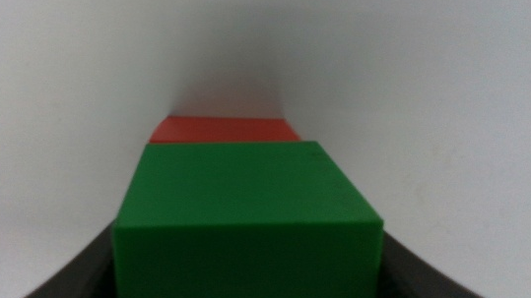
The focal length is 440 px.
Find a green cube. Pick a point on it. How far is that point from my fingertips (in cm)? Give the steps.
Where the fingertips would meet: at (242, 264), depth ≈ 11.9 cm
Green cube: at (246, 229), depth ≈ 9.9 cm
Forward = object depth - fingertip depth = 9.9 - 11.9 = -2.0 cm
Right of the fingertips ≈ 0.0 cm
Down from the fingertips ≈ -1.3 cm
Total distance = √(forward² + right² + down²) = √((-2.0)² + 0.0² + (-1.3)²) = 2.4 cm
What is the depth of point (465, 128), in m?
0.186
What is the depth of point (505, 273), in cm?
19.9
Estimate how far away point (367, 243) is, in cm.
10.0
